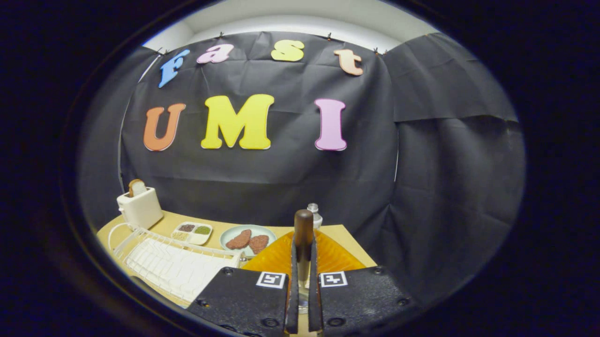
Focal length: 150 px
Figure out the depth difference between the point at (375, 76) and the closer point at (274, 235)
A rough figure will do.
Answer:
18 cm.
Find the real distance, not the image one, between the point at (274, 235) and the point at (375, 76). A rough figure will do.
Answer:
111 cm.
Where along the depth axis is the point at (364, 123), counting from the camera? A rough figure will do.
Answer:
70 cm.
What is the depth value of the point at (204, 113)? A rough figure will do.
Answer:
55 cm.
Looking at this photo, what's the depth of the point at (215, 161)? A rough figure will do.
Answer:
61 cm.
Please compute the straight-line distance between the point at (215, 161) and the point at (394, 270). A rough figure will do.
Answer:
120 cm.
